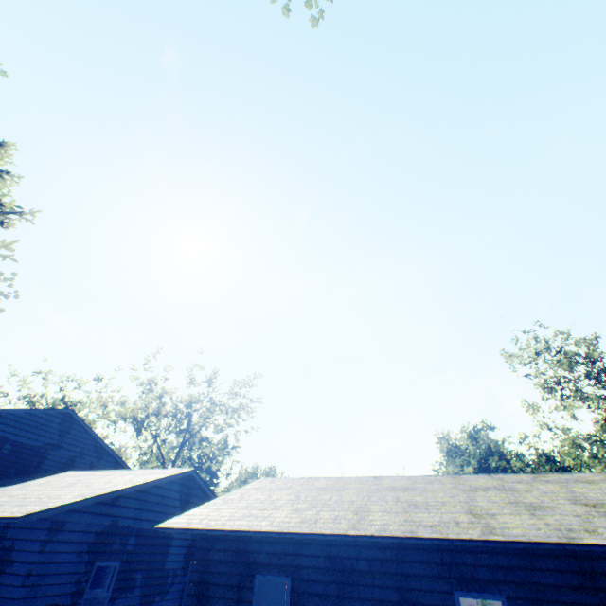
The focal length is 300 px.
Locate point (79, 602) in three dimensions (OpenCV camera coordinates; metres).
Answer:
(-6.58, 8.81, 8.91)

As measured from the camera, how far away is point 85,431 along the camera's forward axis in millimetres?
19641

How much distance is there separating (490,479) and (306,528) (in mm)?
7733

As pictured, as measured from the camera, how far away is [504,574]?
6820mm

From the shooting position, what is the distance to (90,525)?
9570 millimetres

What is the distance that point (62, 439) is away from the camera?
18.2 meters

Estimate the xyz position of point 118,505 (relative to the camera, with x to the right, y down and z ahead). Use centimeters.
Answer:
(-642, 705, 1056)

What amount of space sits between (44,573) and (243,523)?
5.56 m

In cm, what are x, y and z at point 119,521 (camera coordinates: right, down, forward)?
(-634, 756, 1049)

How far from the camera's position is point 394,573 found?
24.4 feet

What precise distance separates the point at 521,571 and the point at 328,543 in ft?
14.7

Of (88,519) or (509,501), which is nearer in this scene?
(509,501)

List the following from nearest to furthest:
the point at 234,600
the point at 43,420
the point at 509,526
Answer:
the point at 509,526 → the point at 234,600 → the point at 43,420

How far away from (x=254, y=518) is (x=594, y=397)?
2554 centimetres

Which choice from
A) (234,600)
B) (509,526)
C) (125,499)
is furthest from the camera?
(125,499)

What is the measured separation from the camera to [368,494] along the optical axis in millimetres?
10336

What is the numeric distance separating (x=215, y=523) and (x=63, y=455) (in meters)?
15.6

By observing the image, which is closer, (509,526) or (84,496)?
(509,526)

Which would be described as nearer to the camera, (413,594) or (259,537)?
(413,594)

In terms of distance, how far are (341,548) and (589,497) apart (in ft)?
23.0

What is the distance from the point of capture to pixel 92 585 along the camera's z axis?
1641 cm

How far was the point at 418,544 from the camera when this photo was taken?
759cm

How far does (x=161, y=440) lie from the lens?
128 ft
